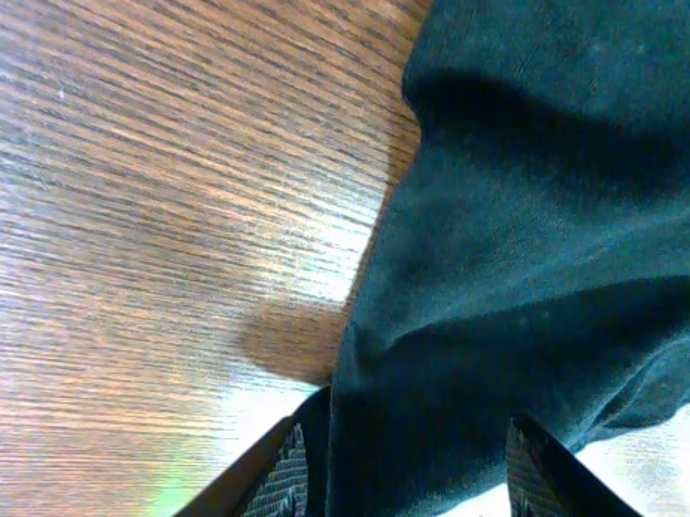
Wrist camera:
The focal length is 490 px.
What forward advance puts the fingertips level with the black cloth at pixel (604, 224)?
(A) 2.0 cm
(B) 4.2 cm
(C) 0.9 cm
(A) 2.0 cm
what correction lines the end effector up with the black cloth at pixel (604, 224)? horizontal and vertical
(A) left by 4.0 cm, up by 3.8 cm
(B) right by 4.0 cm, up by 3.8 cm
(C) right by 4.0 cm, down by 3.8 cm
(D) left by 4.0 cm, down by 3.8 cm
(B) right by 4.0 cm, up by 3.8 cm
